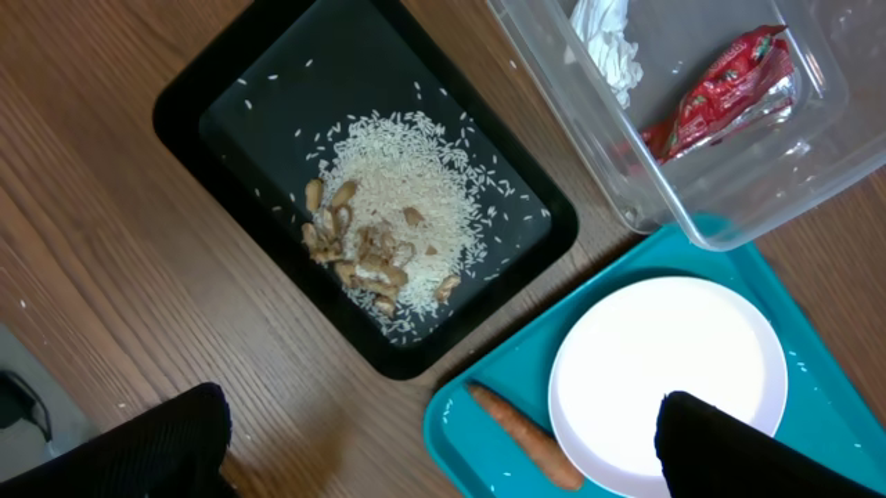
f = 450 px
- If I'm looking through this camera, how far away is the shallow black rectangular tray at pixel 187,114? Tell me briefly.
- The shallow black rectangular tray at pixel 187,114 sits about 13.2 inches away.
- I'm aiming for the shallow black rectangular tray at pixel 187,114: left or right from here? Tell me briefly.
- Left, I think.
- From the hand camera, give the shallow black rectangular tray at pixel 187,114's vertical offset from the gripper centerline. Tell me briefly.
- The shallow black rectangular tray at pixel 187,114 is 0.6 inches up.
